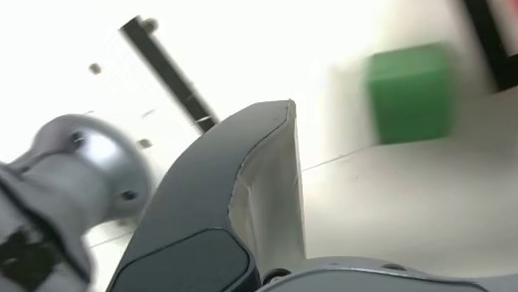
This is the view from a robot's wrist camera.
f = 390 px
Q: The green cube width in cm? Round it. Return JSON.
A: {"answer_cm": 4}
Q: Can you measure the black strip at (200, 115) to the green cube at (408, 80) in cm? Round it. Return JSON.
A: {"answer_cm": 15}
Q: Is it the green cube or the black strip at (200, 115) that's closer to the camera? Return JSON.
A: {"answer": "green cube"}
